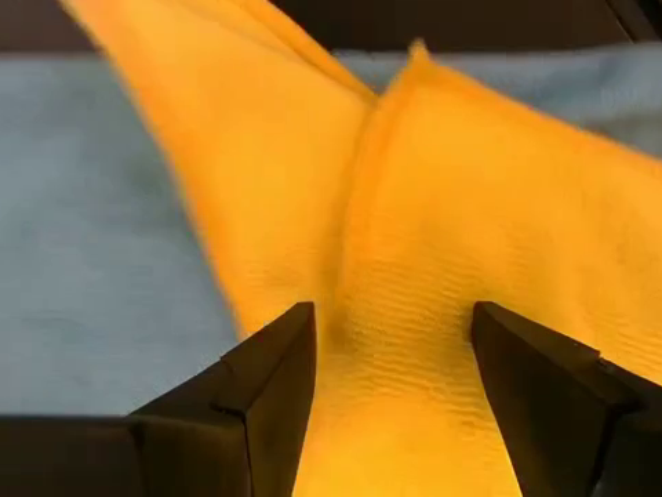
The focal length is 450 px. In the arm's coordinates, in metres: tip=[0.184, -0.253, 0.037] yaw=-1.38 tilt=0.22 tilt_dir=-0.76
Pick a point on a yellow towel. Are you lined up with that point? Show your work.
Yellow towel: at (490, 236)
Spot straight below the gripper: (395, 329)
Error right in the picture ~ 0.025 m
Error up in the picture ~ 0.022 m
Picture right, in the arm's axes = (cos(yaw), sin(yaw)) = (cos(-1.38), sin(-1.38)) = (0.190, -0.982)
Picture up, in the arm's axes = (-sin(yaw), cos(yaw)) = (0.982, 0.190)
Move = error right * picture right + error up * picture up = 0.025 * (0.190, -0.982) + 0.022 * (0.982, 0.190) = (0.026, -0.020) m
Target = tip + move = (0.184, -0.253) + (0.026, -0.020) = (0.210, -0.273) m
Distance to move = sqrt(0.026**2 + (-0.020)**2) = 0.033 m
Lined up (within 0.02 m)? 0.033 >= 0.02, so no
